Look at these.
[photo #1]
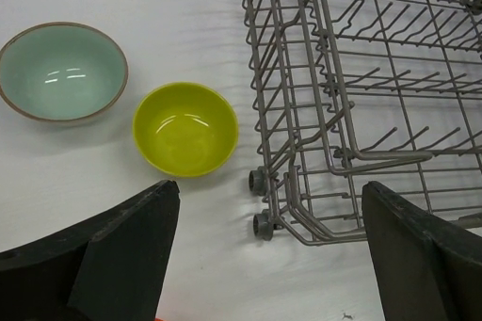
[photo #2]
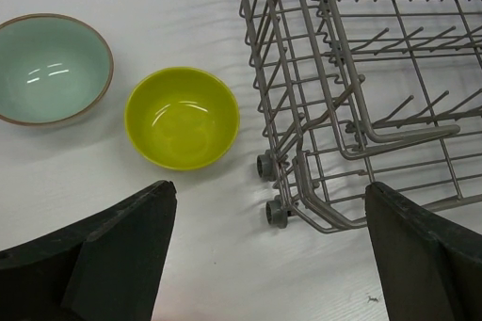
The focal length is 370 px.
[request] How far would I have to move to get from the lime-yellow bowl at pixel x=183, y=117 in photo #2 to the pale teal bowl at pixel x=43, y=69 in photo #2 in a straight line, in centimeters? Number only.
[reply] 14.7
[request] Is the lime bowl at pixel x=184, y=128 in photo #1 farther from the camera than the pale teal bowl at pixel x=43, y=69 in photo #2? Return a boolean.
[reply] true
